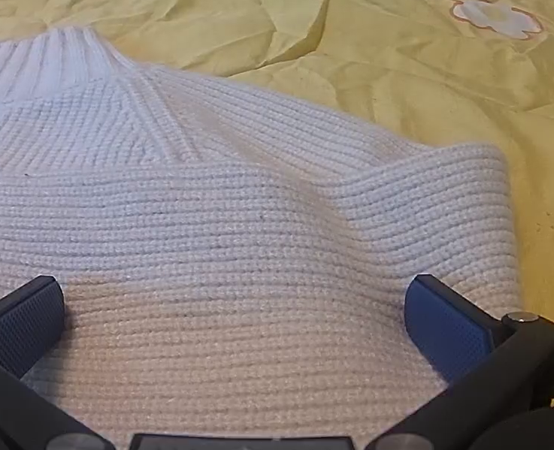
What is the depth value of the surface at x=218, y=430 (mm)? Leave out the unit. 125
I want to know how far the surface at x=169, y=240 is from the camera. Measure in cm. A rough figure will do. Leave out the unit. 17
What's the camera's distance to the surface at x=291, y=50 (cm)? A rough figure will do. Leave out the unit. 27
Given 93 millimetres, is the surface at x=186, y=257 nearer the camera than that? No.
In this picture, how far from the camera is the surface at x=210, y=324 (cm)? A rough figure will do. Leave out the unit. 15
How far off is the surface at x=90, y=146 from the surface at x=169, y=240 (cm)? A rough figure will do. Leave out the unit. 6
